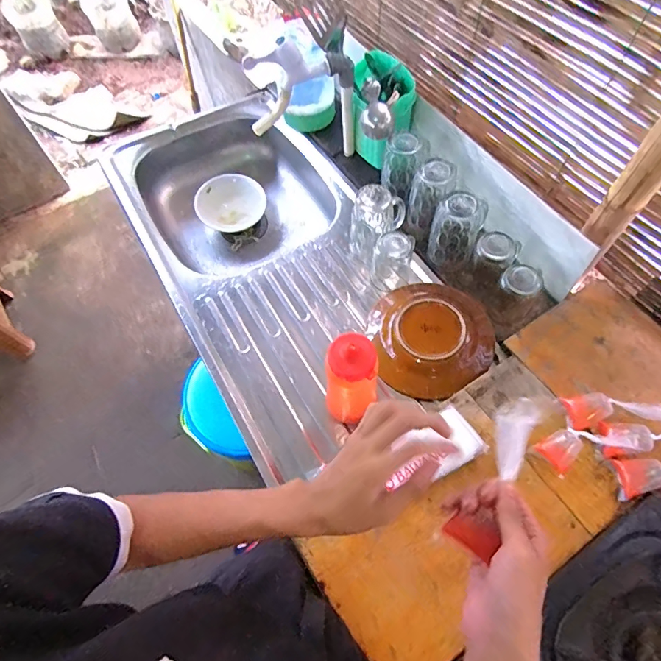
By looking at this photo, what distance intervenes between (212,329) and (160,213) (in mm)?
419

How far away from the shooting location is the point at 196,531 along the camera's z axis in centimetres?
40.9

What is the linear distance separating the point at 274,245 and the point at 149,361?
890mm

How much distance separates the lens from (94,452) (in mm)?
1577

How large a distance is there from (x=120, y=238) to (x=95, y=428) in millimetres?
885

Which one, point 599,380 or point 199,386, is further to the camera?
point 199,386

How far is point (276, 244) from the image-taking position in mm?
1044

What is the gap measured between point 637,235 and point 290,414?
61.6cm

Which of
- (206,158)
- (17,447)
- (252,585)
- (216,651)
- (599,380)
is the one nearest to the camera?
(216,651)

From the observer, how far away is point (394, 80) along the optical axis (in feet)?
2.711

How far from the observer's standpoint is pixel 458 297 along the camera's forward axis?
2.508 feet

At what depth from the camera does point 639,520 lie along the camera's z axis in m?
0.555

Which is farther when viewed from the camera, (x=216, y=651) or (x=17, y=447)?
(x=17, y=447)

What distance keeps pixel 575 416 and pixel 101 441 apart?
5.037 feet

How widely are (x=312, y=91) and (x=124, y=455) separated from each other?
1.331m

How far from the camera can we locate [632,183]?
585 mm

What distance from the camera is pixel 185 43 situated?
6.946 ft

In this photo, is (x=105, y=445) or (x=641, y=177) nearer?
(x=641, y=177)

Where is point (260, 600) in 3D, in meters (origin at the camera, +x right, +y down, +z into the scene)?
(-0.073, 0.282, 0.465)

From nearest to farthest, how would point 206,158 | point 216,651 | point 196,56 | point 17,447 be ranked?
point 216,651 < point 206,158 < point 17,447 < point 196,56

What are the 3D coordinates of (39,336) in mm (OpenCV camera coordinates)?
(-1087, 21, 1663)

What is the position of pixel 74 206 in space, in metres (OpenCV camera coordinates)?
(-1.232, -0.597, 2.144)

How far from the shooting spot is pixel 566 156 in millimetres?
769
